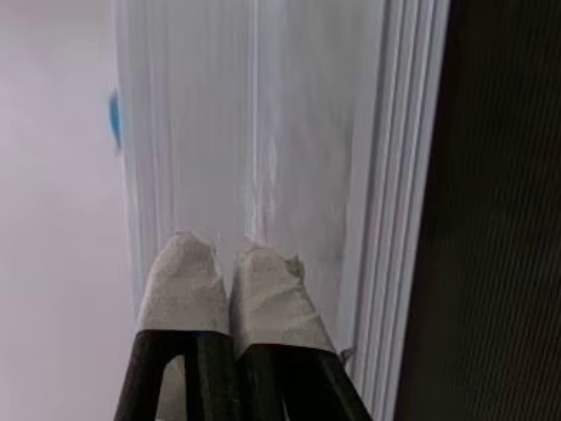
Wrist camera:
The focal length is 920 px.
What's the camera's distance to the surface at (x=35, y=224) (centimetres)? Round it.
roughly 60 cm
what depth is the surface at (x=116, y=307) at
Measure in centimetres. Round it.
roughly 59 cm
Give me the depth of the surface at (x=16, y=255). Measure in centimetres. Round it.
roughly 63 cm
what's the real distance the surface at (x=73, y=241) to the surface at (x=16, y=255)
Measure in centimetres. Round it.
roughly 7 cm
Any idea how far the surface at (x=49, y=269) is from the surface at (x=35, y=224) (centimetres)? Round it.
roughly 3 cm
Camera-to-surface at (x=40, y=186) range (centimetres)? Round it.
roughly 58 cm
If I drew a straight line from the surface at (x=40, y=186) to the surface at (x=26, y=141), how long would it be (centimetres)? Round it.
roughly 3 cm
